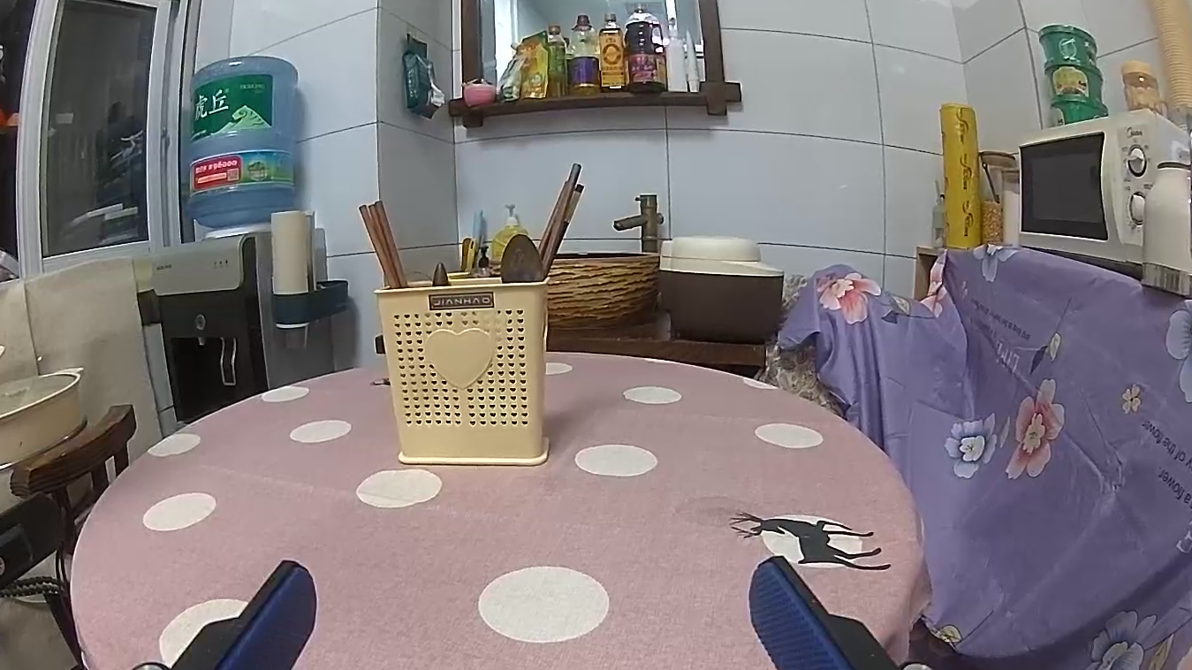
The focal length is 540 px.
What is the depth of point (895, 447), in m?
0.757
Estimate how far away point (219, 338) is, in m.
1.014
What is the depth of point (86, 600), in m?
0.255
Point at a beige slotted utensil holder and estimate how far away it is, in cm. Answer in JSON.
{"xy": [465, 350], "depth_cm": 43.7}
